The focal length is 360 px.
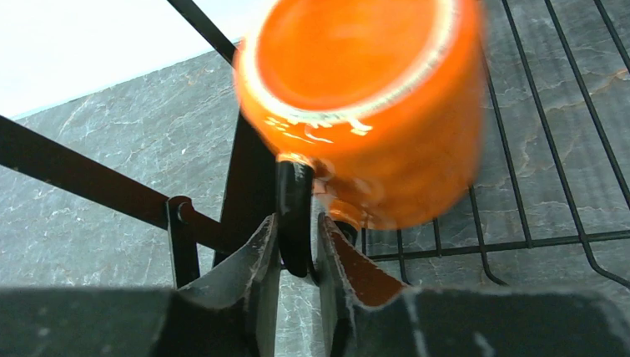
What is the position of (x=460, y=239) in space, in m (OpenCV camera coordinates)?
(0.073, 0.031, 0.184)

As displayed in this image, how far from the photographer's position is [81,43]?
0.45 meters

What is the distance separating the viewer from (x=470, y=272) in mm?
176

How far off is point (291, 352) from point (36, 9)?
47.7 cm

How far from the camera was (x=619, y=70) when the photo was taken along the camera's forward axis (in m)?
0.18

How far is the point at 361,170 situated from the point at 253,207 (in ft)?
0.28

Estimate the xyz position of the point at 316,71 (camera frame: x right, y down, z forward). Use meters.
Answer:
(0.000, -0.035, 0.117)

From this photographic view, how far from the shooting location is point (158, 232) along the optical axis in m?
0.30

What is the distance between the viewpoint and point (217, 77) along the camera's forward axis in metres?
0.35

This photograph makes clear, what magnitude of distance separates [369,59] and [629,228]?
0.14m

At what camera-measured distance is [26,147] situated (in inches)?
3.60

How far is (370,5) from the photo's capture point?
120 millimetres

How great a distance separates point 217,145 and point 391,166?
225 mm

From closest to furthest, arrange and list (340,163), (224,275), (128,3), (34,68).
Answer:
(224,275) → (340,163) → (128,3) → (34,68)

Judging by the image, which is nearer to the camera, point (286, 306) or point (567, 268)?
point (567, 268)

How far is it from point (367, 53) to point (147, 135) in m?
0.32

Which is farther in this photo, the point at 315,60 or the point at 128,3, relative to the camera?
the point at 128,3

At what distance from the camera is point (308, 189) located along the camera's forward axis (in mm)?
119

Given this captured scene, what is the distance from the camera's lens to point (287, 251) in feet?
0.41

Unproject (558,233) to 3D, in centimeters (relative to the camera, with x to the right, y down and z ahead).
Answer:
(11.0, 2.5, 16.5)

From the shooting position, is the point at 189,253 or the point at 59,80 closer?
the point at 189,253

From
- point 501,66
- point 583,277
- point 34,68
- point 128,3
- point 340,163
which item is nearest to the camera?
point 340,163

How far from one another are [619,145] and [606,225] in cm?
3.9
